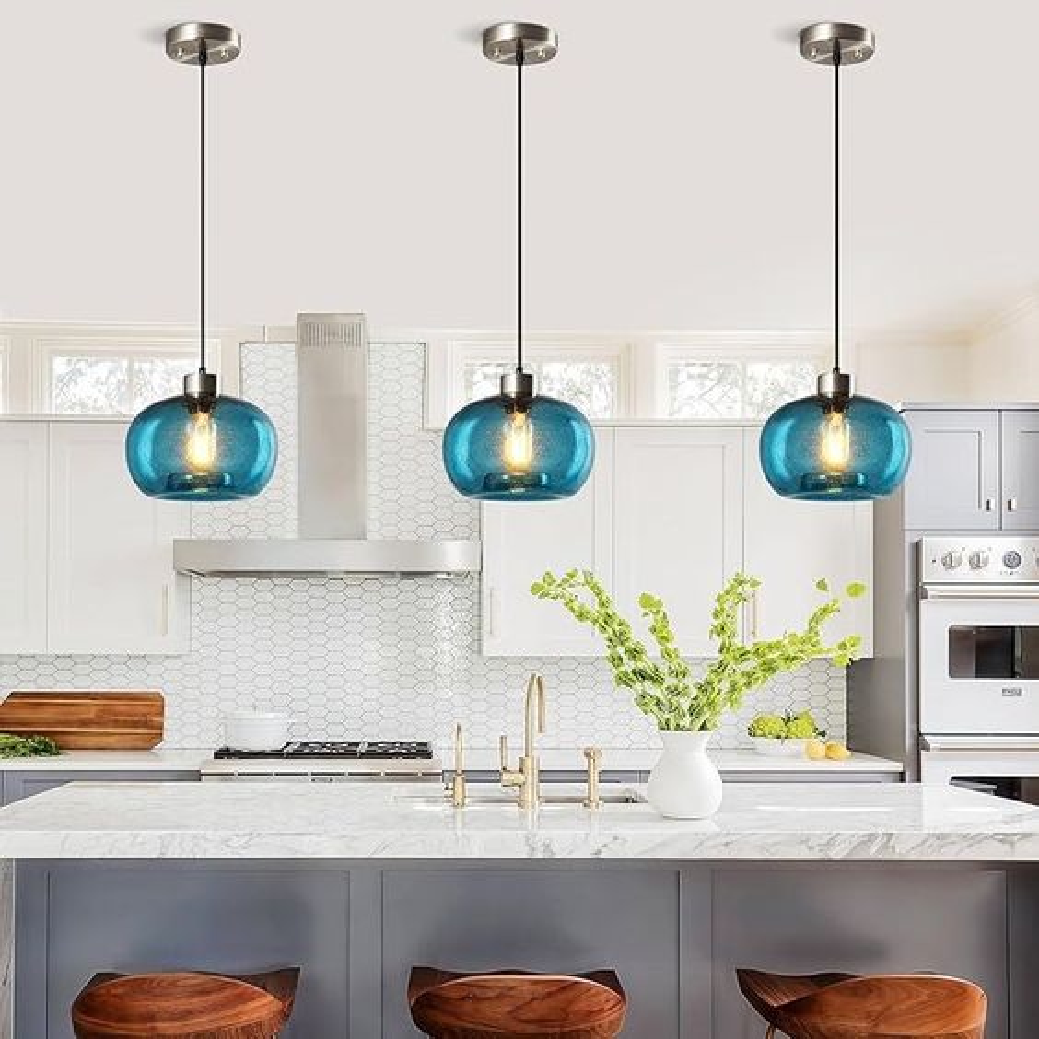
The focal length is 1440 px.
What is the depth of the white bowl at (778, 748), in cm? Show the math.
Edge pixels: (752, 747), (806, 749)
Physical span ≈ 20.4 cm
Apparent span = sqrt((806 - 752)^2 + (749 - 747)^2) = 54 px
Distance from the camera = focal length * physical span / apparent span = 1440 * 20.4 / 54 = 544.0 cm
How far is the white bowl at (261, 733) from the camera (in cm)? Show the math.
Edge pixels: (224, 730), (289, 730)
Physical span ≈ 24.5 cm
Apparent span = 289 - 224 = 65 px
Distance from the camera = focal length * physical span / apparent span = 1440 * 24.5 / 65 = 542.8 cm
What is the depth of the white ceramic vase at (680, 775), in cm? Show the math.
Edge pixels: (684, 731), (684, 820)
Physical span ≈ 19.0 cm
Apparent span = 820 - 731 = 89 px
Distance from the camera = focal length * physical span / apparent span = 1440 * 19.0 / 89 = 307.4 cm
